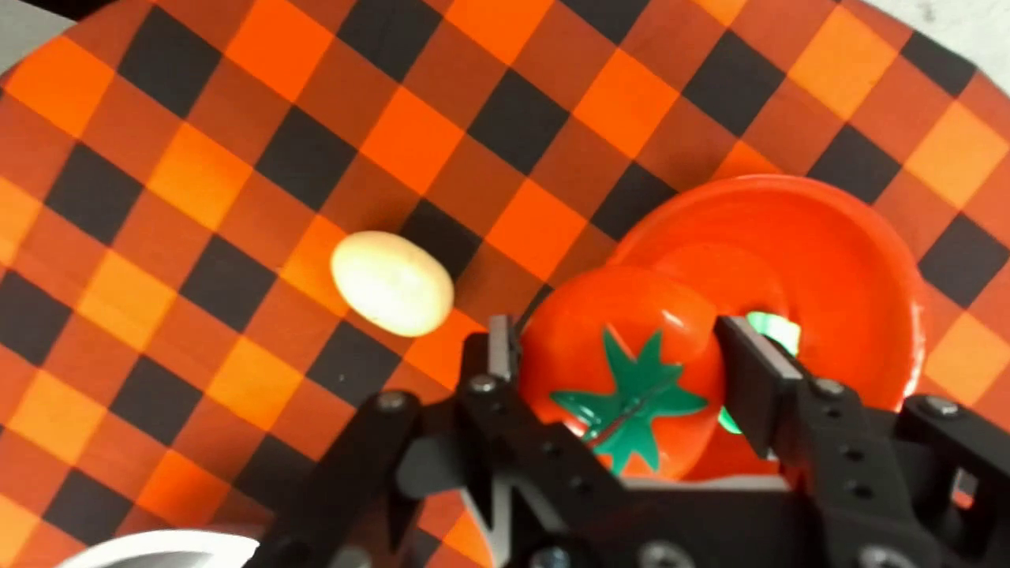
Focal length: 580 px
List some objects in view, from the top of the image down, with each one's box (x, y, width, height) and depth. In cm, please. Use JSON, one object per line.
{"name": "beige toy egg", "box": [331, 231, 123, 106], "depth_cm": 27.4}
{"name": "green object", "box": [719, 312, 82, 122], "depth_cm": 30.6}
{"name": "green object", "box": [550, 329, 158, 144], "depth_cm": 14.3}

